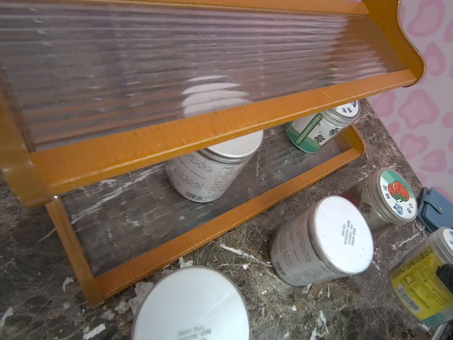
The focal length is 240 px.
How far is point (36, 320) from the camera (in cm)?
21.4
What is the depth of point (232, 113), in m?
0.179
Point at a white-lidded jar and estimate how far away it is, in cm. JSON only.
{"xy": [321, 249], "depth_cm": 25.0}
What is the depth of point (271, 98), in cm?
20.6
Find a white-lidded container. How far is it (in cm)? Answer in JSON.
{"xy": [191, 328], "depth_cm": 17.1}
